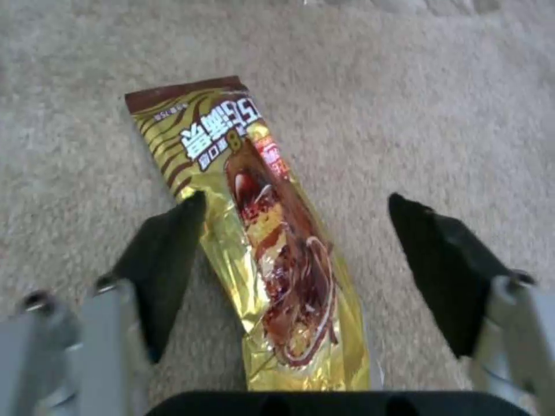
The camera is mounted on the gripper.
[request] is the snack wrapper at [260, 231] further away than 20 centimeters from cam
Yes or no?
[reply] No.
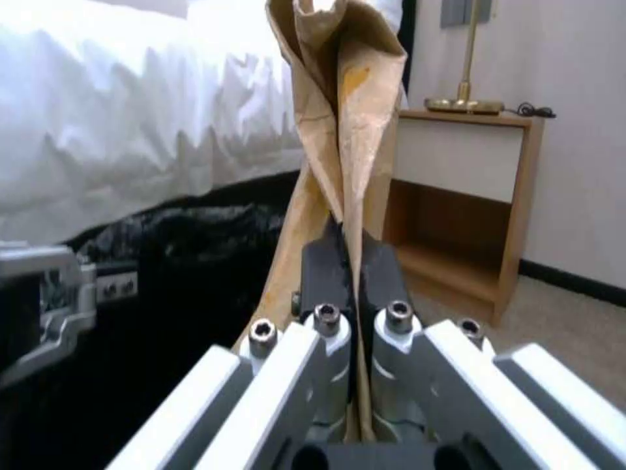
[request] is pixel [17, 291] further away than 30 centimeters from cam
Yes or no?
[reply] No.
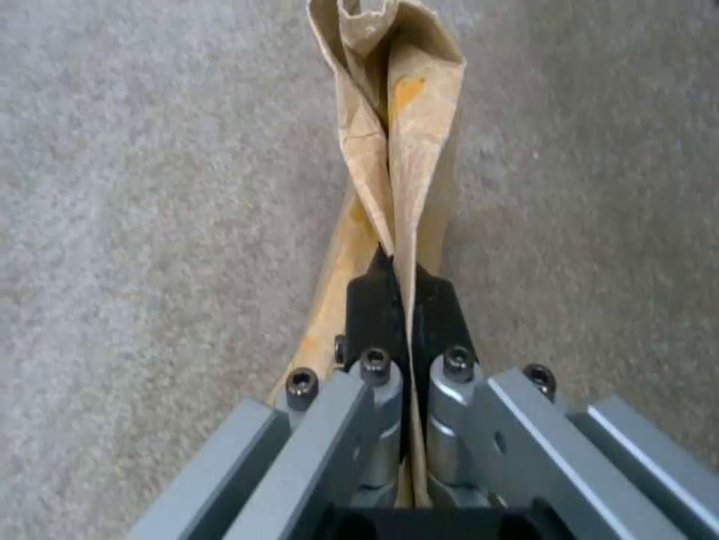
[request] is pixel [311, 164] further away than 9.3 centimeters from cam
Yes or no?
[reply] Yes.
